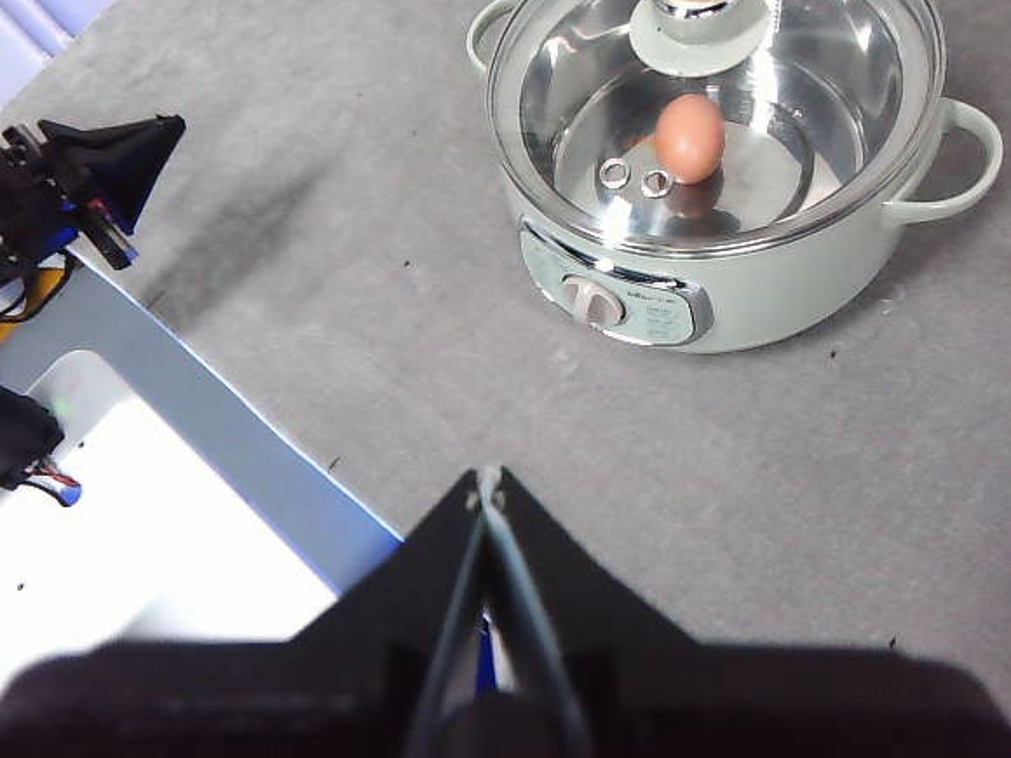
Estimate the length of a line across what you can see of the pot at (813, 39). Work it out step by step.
Actual size ≈ 23.9 cm
Edge pixels: (518, 228), (934, 12)
Apparent size = √((934 - 518)² + (228 - 12)²) = 469 px
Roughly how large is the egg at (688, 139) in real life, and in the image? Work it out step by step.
Actual size ≈ 5.0 cm
Edge pixels: (688, 94), (688, 183)
Apparent size = 183 - 94 = 89 px
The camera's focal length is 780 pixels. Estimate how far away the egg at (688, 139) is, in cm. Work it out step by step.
Depth = focal length · actual size / apparent size = 780 · 5.0 / 89 = 43.8 cm
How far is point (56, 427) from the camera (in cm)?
58.9
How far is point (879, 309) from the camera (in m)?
0.49
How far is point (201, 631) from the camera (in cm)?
50.4
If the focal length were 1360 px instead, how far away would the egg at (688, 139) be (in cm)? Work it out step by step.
Depth = focal length · actual size / apparent size = 1360 · 5.0 / 89 = 76.4 cm
